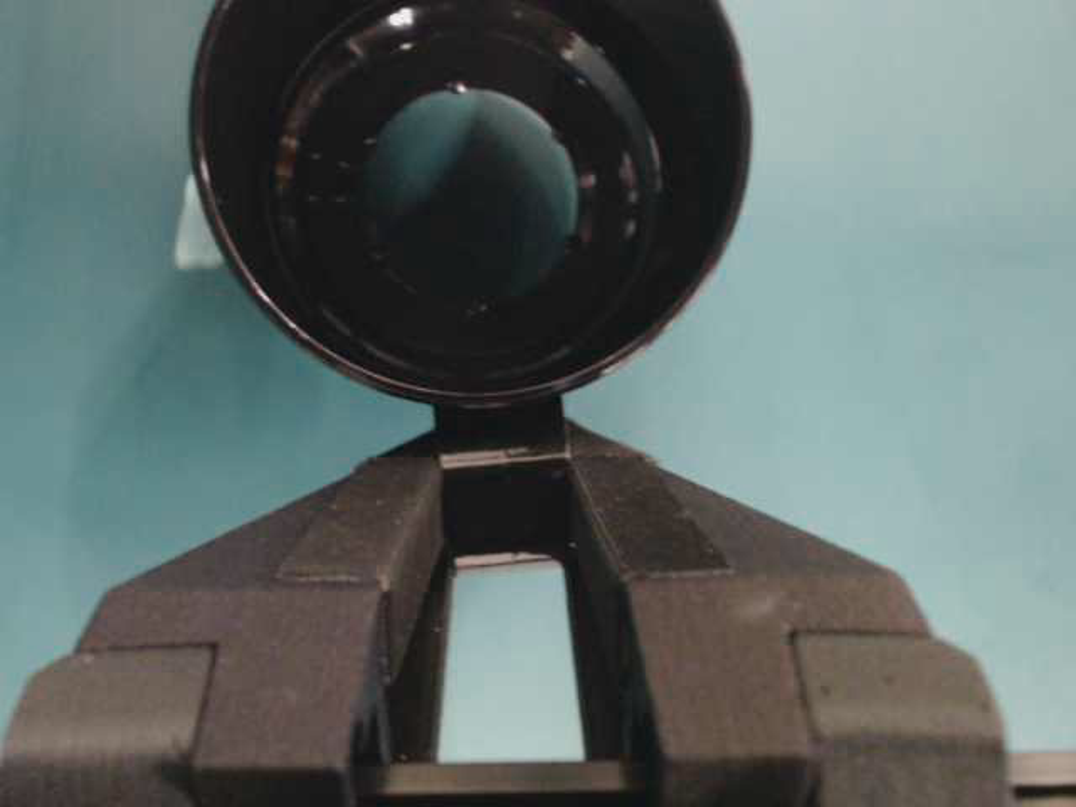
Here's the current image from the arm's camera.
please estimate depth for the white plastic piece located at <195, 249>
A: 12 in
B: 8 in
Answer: B
